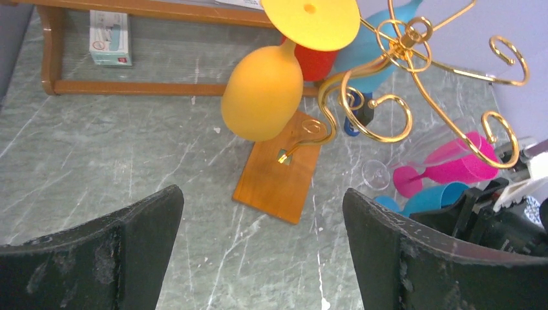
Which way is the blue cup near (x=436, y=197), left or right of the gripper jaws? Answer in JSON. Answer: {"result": "right"}
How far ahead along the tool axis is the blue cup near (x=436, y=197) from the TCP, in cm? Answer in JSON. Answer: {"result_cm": 13.1}
